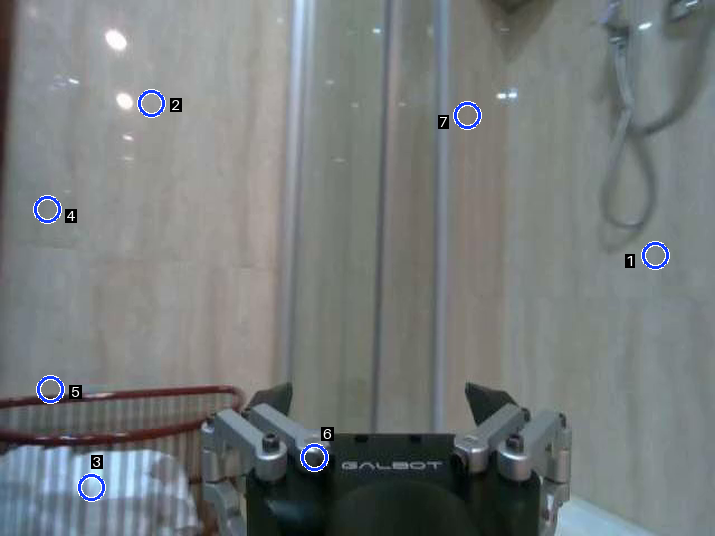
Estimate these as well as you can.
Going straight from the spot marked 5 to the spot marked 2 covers 0.470m.
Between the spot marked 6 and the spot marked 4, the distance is 0.814m.
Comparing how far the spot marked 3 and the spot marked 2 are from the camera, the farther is the spot marked 2.
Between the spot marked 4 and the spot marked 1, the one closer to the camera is the spot marked 4.
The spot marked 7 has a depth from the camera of 1.289m.
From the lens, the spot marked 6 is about 0.127m away.
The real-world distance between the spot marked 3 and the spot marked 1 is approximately 1.297m.
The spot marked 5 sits 0.670m from the camera.
